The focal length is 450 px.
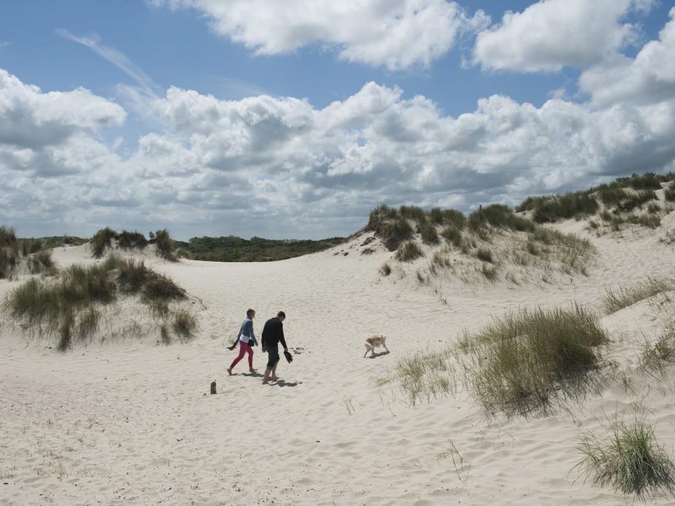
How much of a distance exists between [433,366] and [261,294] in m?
11.6

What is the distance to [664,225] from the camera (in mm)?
24246

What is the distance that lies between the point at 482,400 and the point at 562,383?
105 centimetres

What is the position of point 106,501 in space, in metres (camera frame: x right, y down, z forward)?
(-2.55, 2.75, 4.94)

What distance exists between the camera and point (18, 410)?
8009mm

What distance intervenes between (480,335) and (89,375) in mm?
9467

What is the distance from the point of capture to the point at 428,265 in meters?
19.7

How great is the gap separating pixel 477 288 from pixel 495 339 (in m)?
10.2

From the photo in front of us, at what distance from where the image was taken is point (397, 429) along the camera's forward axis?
6.30 m

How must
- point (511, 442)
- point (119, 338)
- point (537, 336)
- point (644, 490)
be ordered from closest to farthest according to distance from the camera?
point (644, 490)
point (511, 442)
point (537, 336)
point (119, 338)

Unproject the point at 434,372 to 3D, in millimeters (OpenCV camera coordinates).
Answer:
(1726, 2129, 7957)

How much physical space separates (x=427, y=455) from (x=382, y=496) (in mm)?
944

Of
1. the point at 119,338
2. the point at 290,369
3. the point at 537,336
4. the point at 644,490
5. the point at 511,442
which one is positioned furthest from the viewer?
the point at 119,338

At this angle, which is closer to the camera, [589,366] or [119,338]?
[589,366]

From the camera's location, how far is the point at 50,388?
9617 millimetres

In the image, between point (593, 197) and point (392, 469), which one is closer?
point (392, 469)

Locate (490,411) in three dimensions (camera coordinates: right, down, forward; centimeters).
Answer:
(201, 209, 590)

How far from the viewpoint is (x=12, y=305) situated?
1470cm

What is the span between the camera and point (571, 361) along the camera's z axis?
237 inches

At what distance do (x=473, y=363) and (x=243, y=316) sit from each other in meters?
10.5

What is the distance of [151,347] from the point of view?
13.7 m

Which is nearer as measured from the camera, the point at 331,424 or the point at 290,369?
the point at 331,424

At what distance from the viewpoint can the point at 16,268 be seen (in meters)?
19.1
